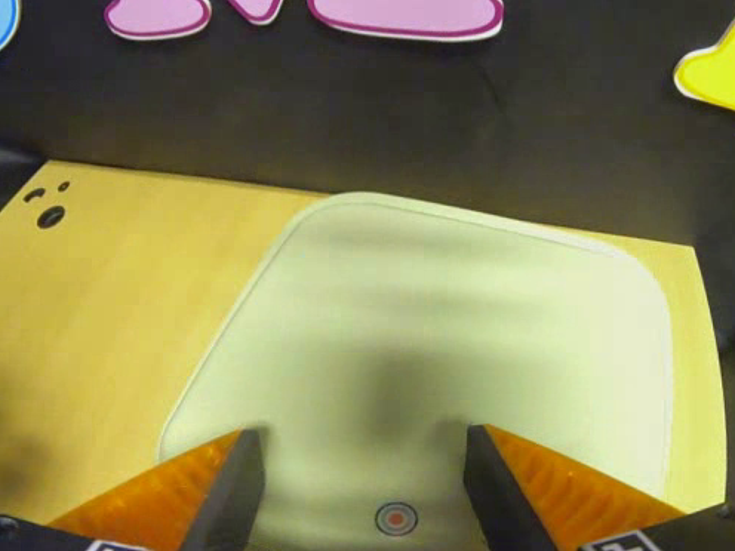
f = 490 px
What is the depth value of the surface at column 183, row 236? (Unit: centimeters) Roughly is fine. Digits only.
61
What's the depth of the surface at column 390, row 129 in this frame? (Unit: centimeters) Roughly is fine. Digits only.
45
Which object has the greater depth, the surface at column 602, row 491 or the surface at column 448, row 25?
surface at column 448, row 25
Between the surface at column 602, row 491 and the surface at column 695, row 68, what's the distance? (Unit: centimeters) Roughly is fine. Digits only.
35
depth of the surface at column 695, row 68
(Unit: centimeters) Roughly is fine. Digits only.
27
